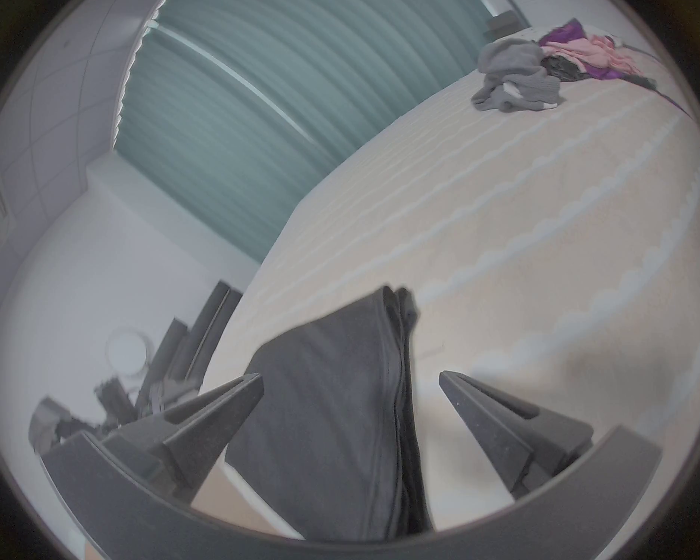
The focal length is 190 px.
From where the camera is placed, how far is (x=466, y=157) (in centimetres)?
23.2

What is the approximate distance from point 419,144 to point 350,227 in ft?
0.900

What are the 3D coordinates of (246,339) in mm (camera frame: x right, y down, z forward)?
(-254, 146, 431)

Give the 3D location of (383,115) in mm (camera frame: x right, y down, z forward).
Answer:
(242, -1159, 1108)

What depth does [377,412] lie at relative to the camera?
12.0cm

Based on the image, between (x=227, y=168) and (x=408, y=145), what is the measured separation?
180.3 centimetres

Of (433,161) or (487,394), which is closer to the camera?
(487,394)

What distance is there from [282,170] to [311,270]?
154.4cm

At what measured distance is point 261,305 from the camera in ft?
1.636

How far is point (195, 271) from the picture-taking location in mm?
1890

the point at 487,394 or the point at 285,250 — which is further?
the point at 285,250

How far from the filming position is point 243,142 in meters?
1.286

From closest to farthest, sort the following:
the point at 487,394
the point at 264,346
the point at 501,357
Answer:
the point at 487,394, the point at 501,357, the point at 264,346

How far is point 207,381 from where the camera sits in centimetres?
50.3

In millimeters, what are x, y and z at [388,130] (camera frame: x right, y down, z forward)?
(195, -737, 808)

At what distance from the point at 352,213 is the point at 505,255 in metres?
0.323

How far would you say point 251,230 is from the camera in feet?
6.677

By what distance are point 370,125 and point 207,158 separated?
151.6 centimetres

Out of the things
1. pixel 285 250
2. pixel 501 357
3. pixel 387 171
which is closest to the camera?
pixel 501 357

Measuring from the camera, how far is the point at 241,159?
1.410 meters

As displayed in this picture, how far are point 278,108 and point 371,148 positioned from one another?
98.2cm

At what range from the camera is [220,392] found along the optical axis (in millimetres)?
63

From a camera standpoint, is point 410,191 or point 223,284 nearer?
point 410,191
